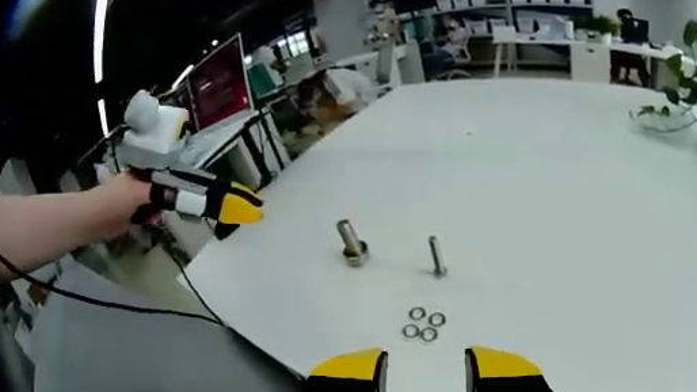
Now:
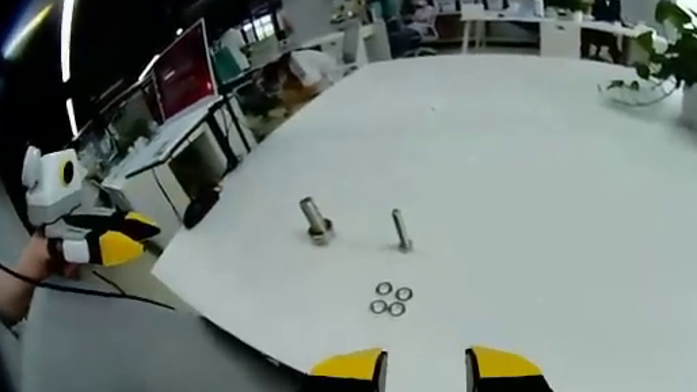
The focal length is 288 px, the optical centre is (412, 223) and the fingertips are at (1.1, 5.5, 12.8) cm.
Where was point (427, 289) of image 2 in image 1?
[461, 314]
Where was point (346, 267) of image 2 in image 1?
[379, 291]
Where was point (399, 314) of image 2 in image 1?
[431, 339]
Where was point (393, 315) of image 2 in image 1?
[425, 340]
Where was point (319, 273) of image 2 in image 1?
[351, 294]
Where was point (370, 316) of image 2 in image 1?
[402, 340]
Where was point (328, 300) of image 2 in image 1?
[360, 322]
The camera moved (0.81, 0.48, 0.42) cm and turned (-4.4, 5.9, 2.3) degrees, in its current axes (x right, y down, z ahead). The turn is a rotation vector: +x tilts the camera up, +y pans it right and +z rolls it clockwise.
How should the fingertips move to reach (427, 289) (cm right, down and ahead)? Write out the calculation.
Same point in image 1: (461, 314)
Lens distortion: small
Without the rotation = (461, 314) rotated by (4.4, -5.9, -2.3) degrees = (433, 288)
Disparity in x = 433 - 427 = 6 px, too small to triangulate
Depth by eye ≈ 30.2 cm
Right of the camera = (x - centre x) · depth / focal length = (427 - 412) · 30.2 / 288 = 1.6 cm
Down from the camera = (y - centre y) · depth / focal length = (289 - 223) · 30.2 / 288 = 6.9 cm
From the fingertips = (right, down, depth) - fingertips = (1.6, 6.9, 30.2) - (1.1, 5.5, 12.8) = (0.5, 1.4, 17.4) cm
Is that point where the fingertips would close? no
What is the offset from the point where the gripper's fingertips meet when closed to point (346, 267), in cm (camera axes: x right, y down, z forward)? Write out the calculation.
Same point in image 1: (379, 291)
Lens distortion: small
Without the rotation = (379, 291) rotated by (4.4, -5.9, -2.3) degrees = (352, 271)
Disparity in x = 352 - 346 = 6 px, too small to triangulate
Depth by eye ≈ 34.4 cm
Right of the camera ≈ -8.2 cm
Down from the camera ≈ 5.4 cm
From the fingertips = (right, down, depth) - fingertips = (-8.2, 5.4, 34.4) - (1.1, 5.5, 12.8) = (-9.3, -0.1, 21.6) cm
Is that point where the fingertips would close? no
